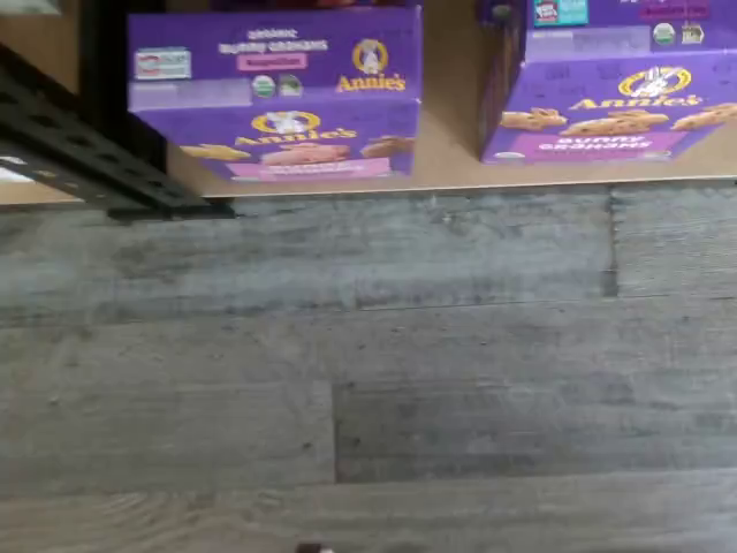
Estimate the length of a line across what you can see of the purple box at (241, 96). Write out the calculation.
True size: about 13.5 cm
Opposite edges: (129, 100), (420, 91)
Size in the image = sqrt((420 - 129)^2 + (100 - 91)^2) = 291 px
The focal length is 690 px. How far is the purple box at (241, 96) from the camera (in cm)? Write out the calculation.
Distance from the camera = focal length * true size / size in the image = 690 * 13.5 / 291 = 32.0 cm
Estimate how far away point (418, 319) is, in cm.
58.3
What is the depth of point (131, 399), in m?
0.590
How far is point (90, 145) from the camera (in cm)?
37.4
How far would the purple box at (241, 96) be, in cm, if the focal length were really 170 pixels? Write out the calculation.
Distance from the camera = focal length * true size / size in the image = 170 * 13.5 / 291 = 7.9 cm
